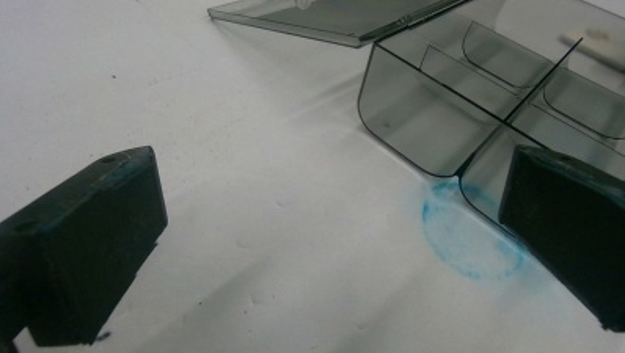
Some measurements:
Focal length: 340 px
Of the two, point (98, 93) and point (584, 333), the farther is point (98, 93).
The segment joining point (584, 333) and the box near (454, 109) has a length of 9.9 centimetres.
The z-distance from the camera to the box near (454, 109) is 13.7 centimetres.
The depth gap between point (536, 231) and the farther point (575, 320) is 5.4 centimetres.
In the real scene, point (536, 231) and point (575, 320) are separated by 8.7 centimetres, point to point.
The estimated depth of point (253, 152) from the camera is 15.6 centimetres.
